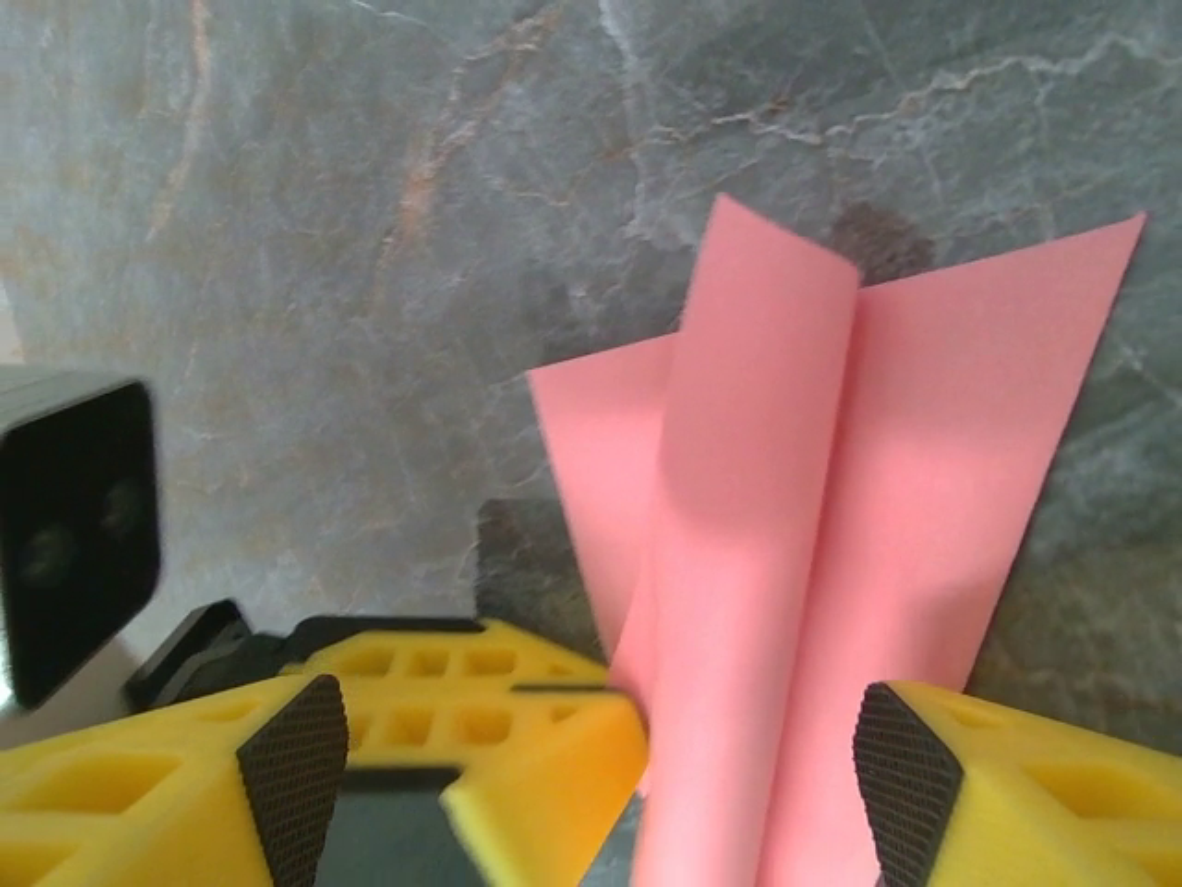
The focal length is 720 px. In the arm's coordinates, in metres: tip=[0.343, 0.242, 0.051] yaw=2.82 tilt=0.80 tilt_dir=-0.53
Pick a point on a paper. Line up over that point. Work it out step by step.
Paper: pixel (832, 520)
Spot straight below the gripper: (715, 634)
Offset right in the image ≈ 0.013 m
Offset up in the image ≈ 0.021 m
Image right, in the arm's axes = (cos(yaw), sin(yaw)) = (cos(2.82), sin(2.82)) = (-0.949, 0.316)
Image up, in the arm's axes = (-sin(yaw), cos(yaw)) = (-0.316, -0.949)
Move = offset right · image right + offset up · image up = 0.013 · (-0.949, 0.316) + 0.021 · (-0.316, -0.949) = (-0.019, -0.016) m
Target = tip + move = (0.343, 0.242) + (-0.019, -0.016) = (0.324, 0.226) m
Distance to move = √((-0.019)² + (-0.016)²) = 0.025 m
Lined up before moving (within 0.02 m)? 0.025 ≥ 0.02, so no
